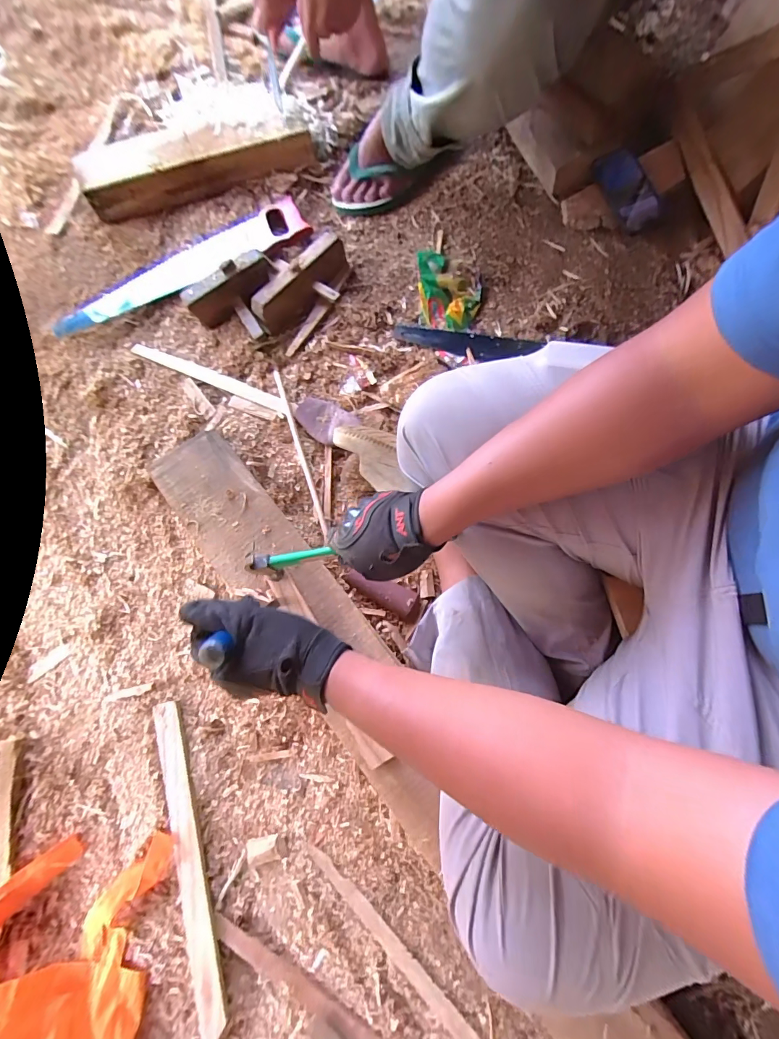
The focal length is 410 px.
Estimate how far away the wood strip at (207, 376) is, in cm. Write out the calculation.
Edge pixels: (132, 345), (284, 409)
True span ≈ 27.5 cm
Span in pixels = √((284 - 132)² + (409 - 345)²) = 165 px
Depth = focal length · true span / span in pixels = 410 · 27.5 / 165 = 68.3 cm
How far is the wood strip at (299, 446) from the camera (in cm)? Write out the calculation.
Edge pixels: (273, 369), (327, 538)
True span ≈ 28.2 cm
Span in pixels = √((327 - 273)² + (538 - 369)²) = 177 px
Depth = focal length · true span / span in pixels = 410 · 28.2 / 177 = 65.3 cm
